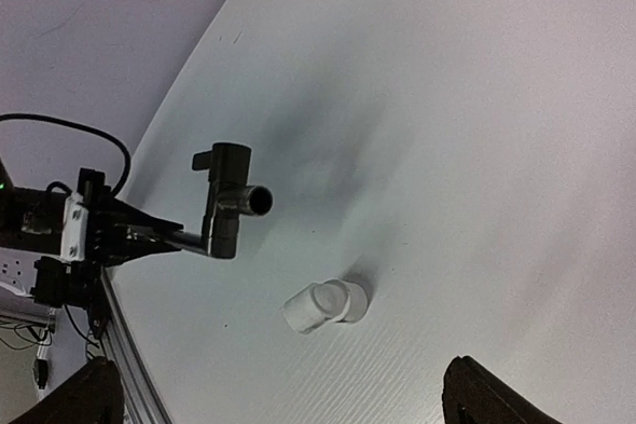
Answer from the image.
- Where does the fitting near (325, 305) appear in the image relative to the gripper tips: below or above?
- In the image, the fitting near (325, 305) is above the gripper tips.
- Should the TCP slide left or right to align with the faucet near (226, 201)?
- Left, that's it.
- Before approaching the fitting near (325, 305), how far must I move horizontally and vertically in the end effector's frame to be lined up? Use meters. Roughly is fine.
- Move the gripper 0.02 meters to the right and 0.11 meters down.
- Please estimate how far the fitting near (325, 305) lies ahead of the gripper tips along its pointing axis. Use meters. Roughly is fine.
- Approx. 0.15 meters.
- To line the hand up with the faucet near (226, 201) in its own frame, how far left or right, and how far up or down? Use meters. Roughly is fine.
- To line the gripper up with the faucet near (226, 201) in its own frame, it should move 0.05 meters to the left and 0.03 meters down.
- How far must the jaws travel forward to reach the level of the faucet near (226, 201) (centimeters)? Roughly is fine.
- Approximately 17 centimeters.
